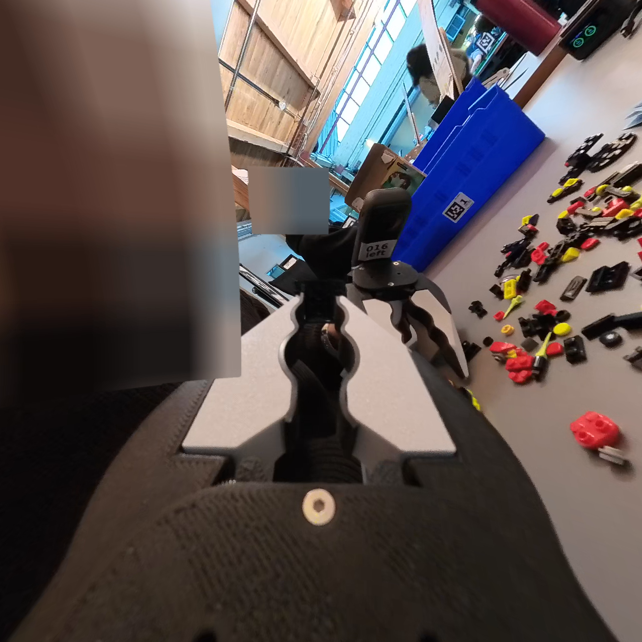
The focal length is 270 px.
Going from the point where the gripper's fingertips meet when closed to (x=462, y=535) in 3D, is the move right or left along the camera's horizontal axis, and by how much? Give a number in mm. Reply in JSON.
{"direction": "right", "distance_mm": 24}

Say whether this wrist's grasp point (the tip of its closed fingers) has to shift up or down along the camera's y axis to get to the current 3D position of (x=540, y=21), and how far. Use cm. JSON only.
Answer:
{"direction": "up", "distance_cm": 68.3}

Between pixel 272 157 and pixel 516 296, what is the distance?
5689 mm

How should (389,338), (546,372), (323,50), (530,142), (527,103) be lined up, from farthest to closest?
(323,50)
(527,103)
(530,142)
(546,372)
(389,338)

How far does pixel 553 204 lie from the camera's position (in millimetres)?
262

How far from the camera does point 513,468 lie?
6.0cm

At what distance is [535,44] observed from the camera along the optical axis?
0.65 metres

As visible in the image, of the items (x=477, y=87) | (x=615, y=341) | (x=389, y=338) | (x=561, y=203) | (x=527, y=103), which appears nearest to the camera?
(x=389, y=338)

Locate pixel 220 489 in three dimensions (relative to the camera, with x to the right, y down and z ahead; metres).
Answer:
(-0.020, 0.033, 0.052)

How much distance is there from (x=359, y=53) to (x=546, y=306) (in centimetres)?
639.7

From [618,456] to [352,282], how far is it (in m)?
0.24

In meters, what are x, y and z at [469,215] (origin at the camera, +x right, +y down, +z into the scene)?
(0.249, -0.177, 0.450)

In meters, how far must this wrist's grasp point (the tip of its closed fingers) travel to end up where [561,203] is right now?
0.26

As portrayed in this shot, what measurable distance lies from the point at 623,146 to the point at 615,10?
0.37 metres

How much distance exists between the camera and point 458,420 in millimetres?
70

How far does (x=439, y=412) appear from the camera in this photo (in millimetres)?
72

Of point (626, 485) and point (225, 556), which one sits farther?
point (626, 485)

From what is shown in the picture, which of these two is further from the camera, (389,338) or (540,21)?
(540,21)

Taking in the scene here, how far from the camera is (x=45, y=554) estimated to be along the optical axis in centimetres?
14.6

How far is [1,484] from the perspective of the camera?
150 millimetres

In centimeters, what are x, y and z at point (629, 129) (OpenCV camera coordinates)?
(26.1, -16.2, 22.8)

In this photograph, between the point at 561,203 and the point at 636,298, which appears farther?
the point at 561,203

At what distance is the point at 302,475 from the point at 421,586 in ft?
0.77

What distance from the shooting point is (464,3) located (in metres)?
4.24

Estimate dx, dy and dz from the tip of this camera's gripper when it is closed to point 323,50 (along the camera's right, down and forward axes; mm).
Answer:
(36, -4477, 4316)

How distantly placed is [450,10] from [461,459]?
6.97 m

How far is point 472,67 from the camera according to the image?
385.0cm
